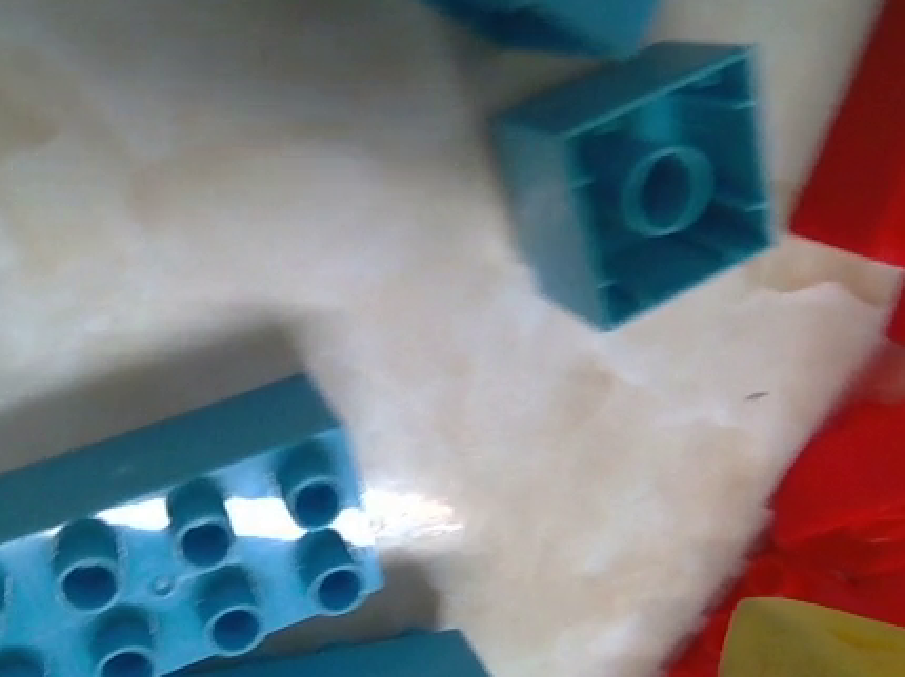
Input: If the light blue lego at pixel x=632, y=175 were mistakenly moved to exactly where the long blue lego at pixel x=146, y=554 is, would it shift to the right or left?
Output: Left.
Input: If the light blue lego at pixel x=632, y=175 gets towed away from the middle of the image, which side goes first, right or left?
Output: Right.
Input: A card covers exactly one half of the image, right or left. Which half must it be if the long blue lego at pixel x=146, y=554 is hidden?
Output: Left.
